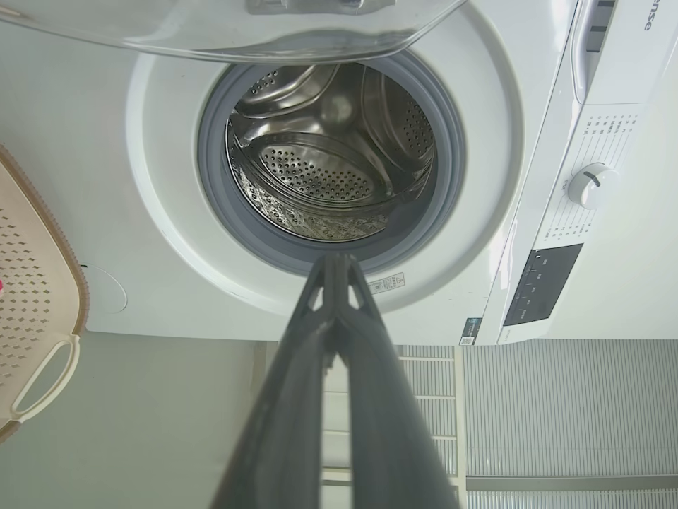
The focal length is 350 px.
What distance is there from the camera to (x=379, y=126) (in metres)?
0.77

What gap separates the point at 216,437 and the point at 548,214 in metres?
1.38

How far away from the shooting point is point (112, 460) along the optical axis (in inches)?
30.28

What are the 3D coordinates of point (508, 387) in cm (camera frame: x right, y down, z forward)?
(92.4, 72.3, 190.0)

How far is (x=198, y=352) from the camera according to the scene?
3.852ft

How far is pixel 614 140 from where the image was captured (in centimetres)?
40.9

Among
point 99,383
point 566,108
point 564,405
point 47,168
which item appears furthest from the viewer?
point 564,405

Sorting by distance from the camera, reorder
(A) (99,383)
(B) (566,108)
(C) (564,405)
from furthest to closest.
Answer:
(C) (564,405)
(A) (99,383)
(B) (566,108)

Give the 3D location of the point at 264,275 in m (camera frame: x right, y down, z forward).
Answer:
(-0.120, 0.034, 0.565)

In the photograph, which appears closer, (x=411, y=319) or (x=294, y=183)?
(x=411, y=319)

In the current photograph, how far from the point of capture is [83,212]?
49.2 cm

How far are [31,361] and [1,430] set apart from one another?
0.09m

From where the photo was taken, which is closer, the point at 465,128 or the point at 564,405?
the point at 465,128

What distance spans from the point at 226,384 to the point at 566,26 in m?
1.49

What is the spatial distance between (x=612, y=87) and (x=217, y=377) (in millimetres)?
1396

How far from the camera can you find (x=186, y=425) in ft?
3.65

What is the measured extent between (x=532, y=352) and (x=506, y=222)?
171.2cm

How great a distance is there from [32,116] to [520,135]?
0.59 meters

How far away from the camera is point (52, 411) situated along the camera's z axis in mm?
606

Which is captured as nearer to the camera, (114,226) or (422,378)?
(114,226)

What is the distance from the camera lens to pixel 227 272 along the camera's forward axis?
562 mm

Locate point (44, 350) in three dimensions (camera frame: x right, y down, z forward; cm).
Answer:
(-38.0, 12.5, 44.3)

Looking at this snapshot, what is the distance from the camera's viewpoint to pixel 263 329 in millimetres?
610
